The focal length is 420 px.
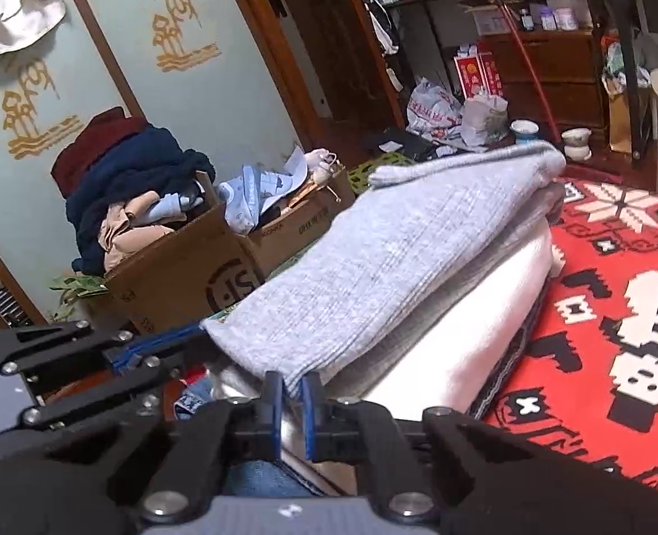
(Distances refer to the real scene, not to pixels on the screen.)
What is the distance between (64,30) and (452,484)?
1.664 metres

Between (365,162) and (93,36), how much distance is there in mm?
1336

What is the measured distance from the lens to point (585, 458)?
7.28 inches

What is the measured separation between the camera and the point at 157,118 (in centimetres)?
141.2

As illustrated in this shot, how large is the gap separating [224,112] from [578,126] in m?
1.463

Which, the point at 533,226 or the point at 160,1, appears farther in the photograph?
the point at 160,1

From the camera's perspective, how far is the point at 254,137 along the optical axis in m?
1.692

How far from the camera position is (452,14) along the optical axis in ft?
5.924

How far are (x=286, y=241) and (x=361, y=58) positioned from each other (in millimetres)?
1273

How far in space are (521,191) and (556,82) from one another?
158.8 cm

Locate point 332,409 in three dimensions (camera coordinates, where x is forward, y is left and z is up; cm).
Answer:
(9.7, -0.1, -3.4)

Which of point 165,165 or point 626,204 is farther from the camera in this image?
point 165,165

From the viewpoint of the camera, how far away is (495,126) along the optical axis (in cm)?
172.7

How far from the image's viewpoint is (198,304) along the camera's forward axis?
1303 millimetres

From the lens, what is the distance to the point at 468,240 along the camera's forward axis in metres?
0.216

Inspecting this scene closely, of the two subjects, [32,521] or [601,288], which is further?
[601,288]

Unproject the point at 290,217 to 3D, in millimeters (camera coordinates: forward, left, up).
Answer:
(1417, 130, 173)

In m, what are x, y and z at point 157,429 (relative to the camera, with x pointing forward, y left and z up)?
(0.073, 0.034, -0.032)

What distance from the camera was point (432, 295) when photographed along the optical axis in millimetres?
209

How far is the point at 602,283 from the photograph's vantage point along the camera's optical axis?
0.923 feet

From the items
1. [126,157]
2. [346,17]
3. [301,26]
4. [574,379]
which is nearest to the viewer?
[574,379]

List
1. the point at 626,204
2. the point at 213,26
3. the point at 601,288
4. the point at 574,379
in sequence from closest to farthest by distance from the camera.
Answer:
the point at 574,379 → the point at 601,288 → the point at 626,204 → the point at 213,26

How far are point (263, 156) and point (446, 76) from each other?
110.6 cm
